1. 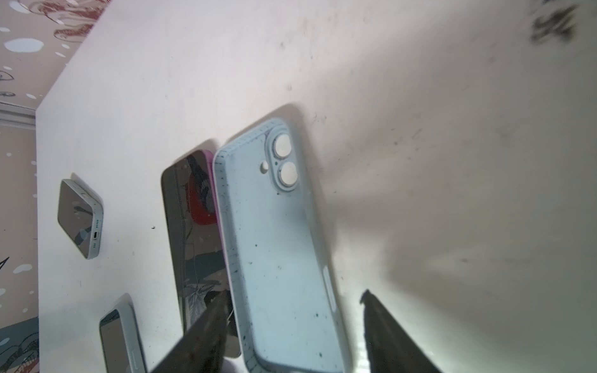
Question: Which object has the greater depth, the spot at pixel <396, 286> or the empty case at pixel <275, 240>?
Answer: empty case at pixel <275, 240>

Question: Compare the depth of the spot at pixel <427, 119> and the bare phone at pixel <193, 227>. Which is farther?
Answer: bare phone at pixel <193, 227>

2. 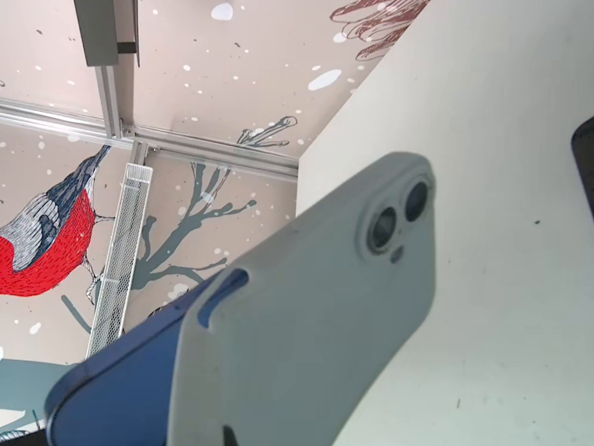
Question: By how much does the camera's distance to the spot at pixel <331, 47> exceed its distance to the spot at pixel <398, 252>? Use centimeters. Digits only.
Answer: 45.5

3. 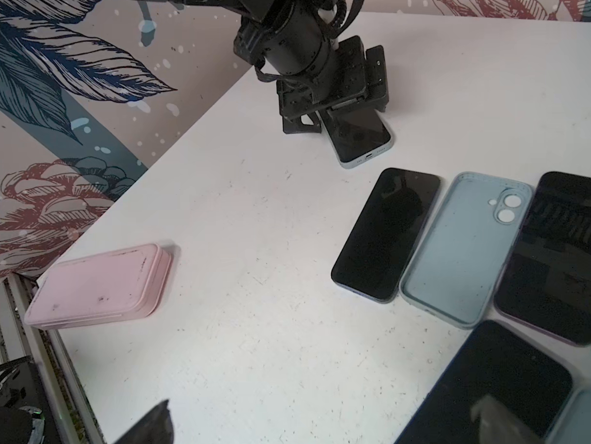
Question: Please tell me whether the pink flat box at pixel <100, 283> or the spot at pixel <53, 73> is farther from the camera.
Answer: spot at pixel <53, 73>

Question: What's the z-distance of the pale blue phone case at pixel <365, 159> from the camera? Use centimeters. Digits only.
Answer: 41.4

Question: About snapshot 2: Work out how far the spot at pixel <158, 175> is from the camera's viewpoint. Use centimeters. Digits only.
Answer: 84.5

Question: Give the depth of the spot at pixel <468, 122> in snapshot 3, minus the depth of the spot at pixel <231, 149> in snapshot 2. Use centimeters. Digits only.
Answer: -50.8

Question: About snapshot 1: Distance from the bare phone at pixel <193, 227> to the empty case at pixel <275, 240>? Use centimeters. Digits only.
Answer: 8.0

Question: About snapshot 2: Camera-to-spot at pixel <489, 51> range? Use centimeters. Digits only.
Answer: 42.3

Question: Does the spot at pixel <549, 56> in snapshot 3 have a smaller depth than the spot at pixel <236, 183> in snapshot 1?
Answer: no

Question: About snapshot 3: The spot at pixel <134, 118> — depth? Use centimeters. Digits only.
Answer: 64.5

